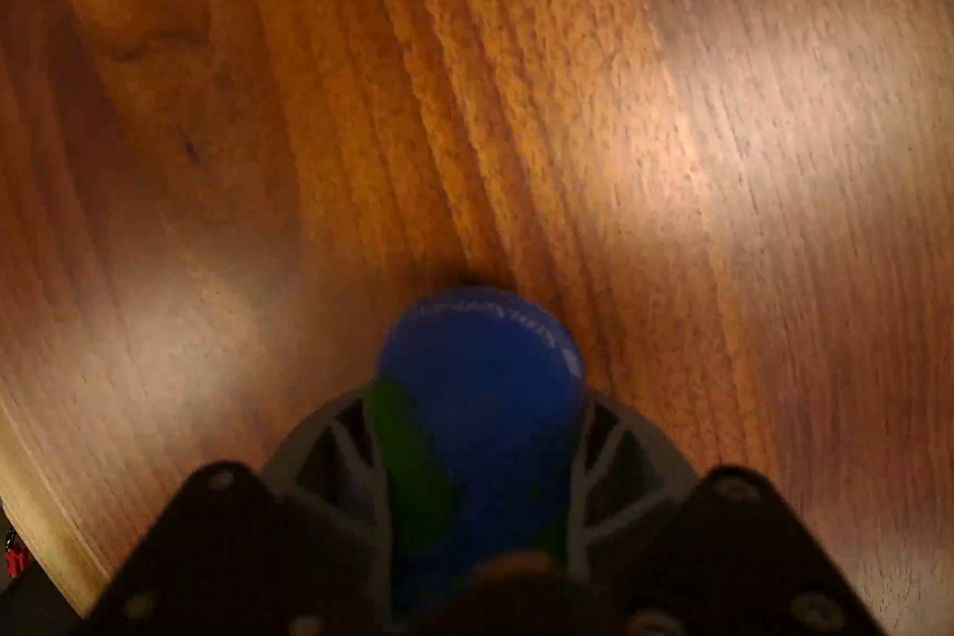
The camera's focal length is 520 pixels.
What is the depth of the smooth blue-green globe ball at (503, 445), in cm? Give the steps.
True size: about 3.7 cm
Edges: (379, 461), (580, 436)
Size in the image = sqrt((580 - 379)^2 + (461 - 436)^2) = 203 px
Depth = focal length * true size / size in the image = 520 * 3.7 / 203 = 9.5 cm
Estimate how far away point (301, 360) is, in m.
0.13
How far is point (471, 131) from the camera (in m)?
0.12
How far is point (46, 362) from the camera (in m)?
0.14
